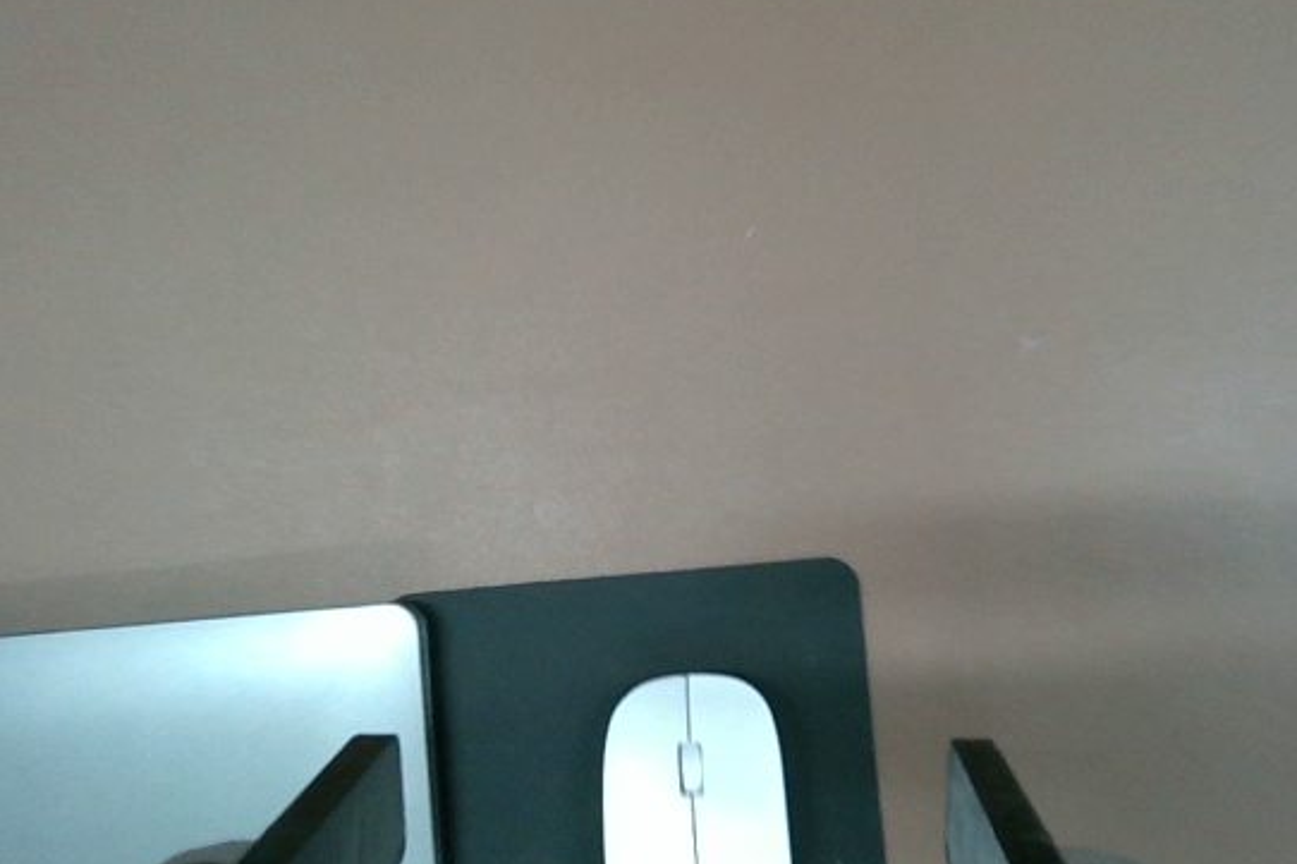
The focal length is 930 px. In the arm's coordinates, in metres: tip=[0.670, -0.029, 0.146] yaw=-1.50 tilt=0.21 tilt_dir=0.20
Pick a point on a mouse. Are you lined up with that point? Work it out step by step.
Mouse: pixel (695, 800)
Going straight down, the gripper lands at: (715, 682)
Error right in the picture ≈ -0.008 m
Error up in the picture ≈ -0.038 m
Picture right, in the arm's axes = (cos(yaw), sin(yaw)) = (cos(-1.50), sin(-1.50)) = (0.071, -0.997)
Picture up, in the arm's axes = (-sin(yaw), cos(yaw)) = (0.997, 0.071)
Move = error right × picture right + error up × picture up = -0.008 × (0.071, -0.997) + (-0.038) × (0.997, 0.071) = (-0.038, 0.005) m
Target = tip + move = (0.670, -0.029) + (-0.038, 0.005) = (0.632, -0.024) m
Length of the move = √((-0.038)² + 0.005²) = 0.038 m
Lined up (within 0.02 m)? 0.038 ≥ 0.02, so no
